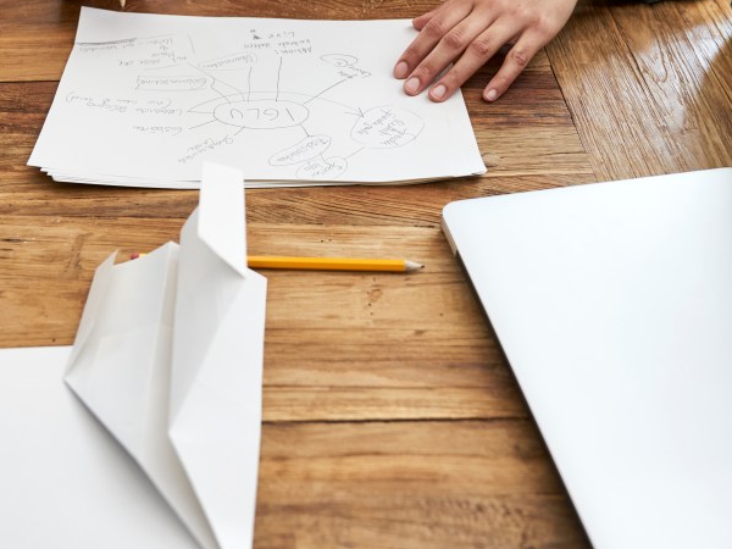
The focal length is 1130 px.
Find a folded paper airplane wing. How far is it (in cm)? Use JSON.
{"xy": [186, 371], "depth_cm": 57.9}
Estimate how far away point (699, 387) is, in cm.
59.2
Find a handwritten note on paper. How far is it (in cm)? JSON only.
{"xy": [244, 105], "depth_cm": 79.1}
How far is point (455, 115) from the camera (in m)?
0.79
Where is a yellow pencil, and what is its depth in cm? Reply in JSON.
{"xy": [326, 264], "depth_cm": 67.3}
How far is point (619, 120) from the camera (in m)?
0.78
